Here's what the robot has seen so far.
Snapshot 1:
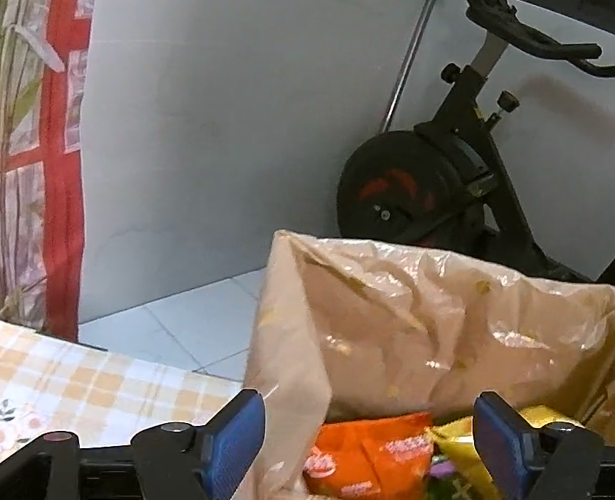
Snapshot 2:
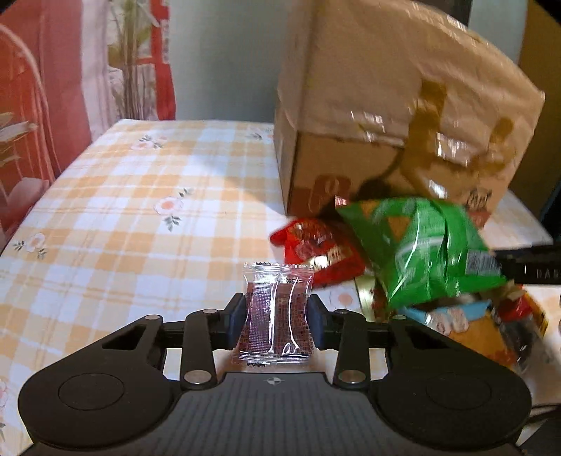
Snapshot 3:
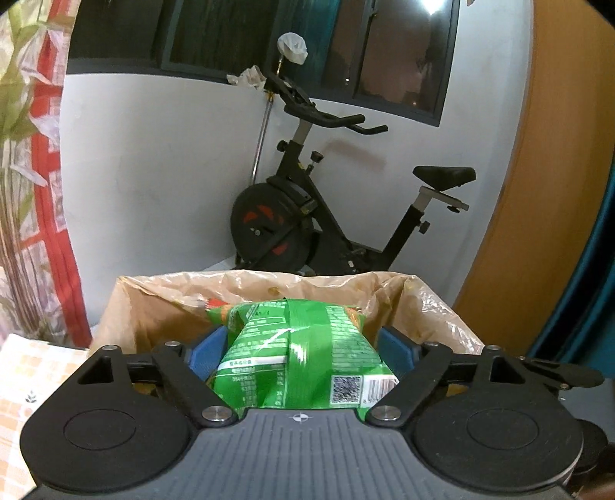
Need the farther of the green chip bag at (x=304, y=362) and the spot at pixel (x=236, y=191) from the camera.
The spot at pixel (x=236, y=191)

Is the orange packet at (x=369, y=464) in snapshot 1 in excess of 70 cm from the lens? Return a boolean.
False

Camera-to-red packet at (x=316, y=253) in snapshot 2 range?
21.7 cm

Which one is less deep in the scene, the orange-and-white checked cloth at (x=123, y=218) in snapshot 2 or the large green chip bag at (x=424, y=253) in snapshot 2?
The large green chip bag

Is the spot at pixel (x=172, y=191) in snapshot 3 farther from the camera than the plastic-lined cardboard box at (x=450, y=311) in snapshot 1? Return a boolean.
True

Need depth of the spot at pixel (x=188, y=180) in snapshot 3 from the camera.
117.6 cm

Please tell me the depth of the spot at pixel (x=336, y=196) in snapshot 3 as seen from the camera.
142.5 cm

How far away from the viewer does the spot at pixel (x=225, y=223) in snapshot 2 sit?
24.6 cm

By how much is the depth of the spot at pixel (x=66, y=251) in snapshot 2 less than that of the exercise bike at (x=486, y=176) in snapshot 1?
105.6 cm

